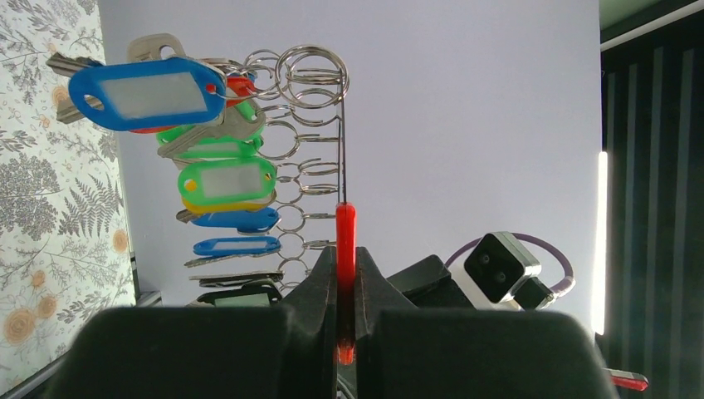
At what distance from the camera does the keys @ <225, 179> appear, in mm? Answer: 178 mm.
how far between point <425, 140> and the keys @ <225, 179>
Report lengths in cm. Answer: 59.0 cm.
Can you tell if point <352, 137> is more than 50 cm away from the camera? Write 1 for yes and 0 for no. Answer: 1
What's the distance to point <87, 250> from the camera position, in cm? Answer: 53.0 cm.
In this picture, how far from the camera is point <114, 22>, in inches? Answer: 25.0 in.
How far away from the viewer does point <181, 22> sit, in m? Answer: 0.674 m.
